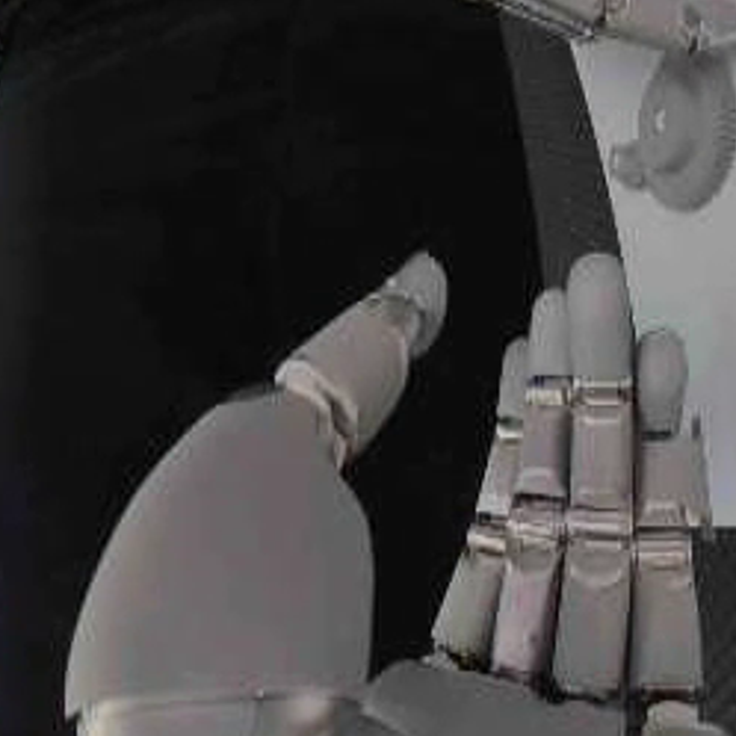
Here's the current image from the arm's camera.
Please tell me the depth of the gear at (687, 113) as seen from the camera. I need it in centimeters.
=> The estimated depth of the gear at (687, 113) from the camera is 12.4 cm.
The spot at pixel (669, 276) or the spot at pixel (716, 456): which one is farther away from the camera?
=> Out of the spot at pixel (669, 276) and the spot at pixel (716, 456), the one further from the camera is the spot at pixel (669, 276).
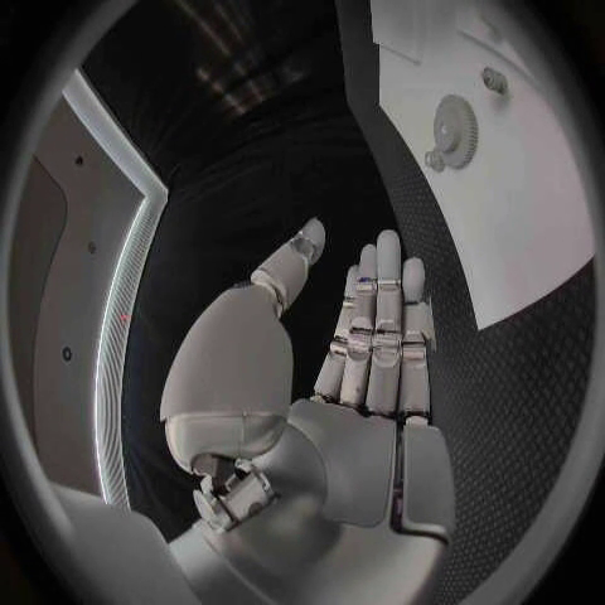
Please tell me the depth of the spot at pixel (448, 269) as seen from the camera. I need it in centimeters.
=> The estimated depth of the spot at pixel (448, 269) from the camera is 17.2 cm.
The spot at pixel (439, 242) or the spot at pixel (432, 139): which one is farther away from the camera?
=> Out of the spot at pixel (439, 242) and the spot at pixel (432, 139), the one further from the camera is the spot at pixel (439, 242).
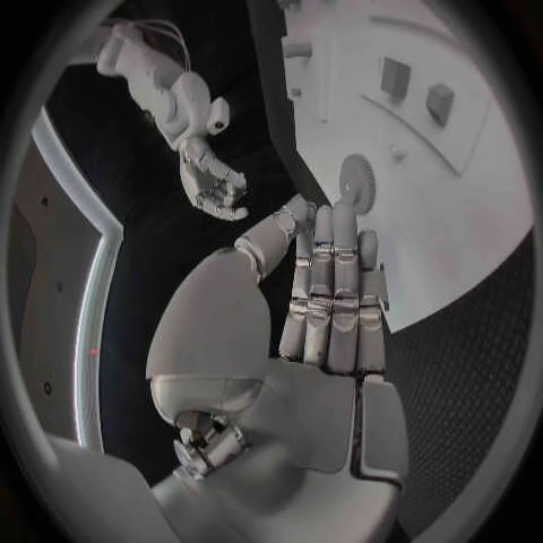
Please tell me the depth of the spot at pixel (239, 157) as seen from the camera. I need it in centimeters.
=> The estimated depth of the spot at pixel (239, 157) from the camera is 115.3 cm.
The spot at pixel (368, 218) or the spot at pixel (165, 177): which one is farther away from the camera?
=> Out of the spot at pixel (368, 218) and the spot at pixel (165, 177), the one further from the camera is the spot at pixel (165, 177).
